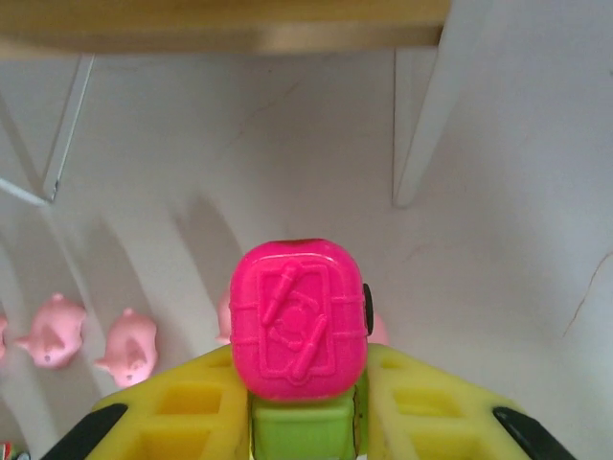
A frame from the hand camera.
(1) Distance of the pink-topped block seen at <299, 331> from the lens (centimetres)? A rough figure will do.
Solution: 7 centimetres
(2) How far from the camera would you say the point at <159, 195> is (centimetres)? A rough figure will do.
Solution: 29 centimetres
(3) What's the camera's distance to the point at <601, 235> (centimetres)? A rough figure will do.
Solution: 25 centimetres
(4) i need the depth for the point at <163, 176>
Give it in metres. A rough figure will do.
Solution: 0.30 metres
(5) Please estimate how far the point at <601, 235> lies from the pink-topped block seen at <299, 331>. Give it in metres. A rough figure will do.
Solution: 0.27 metres
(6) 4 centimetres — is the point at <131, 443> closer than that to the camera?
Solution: No
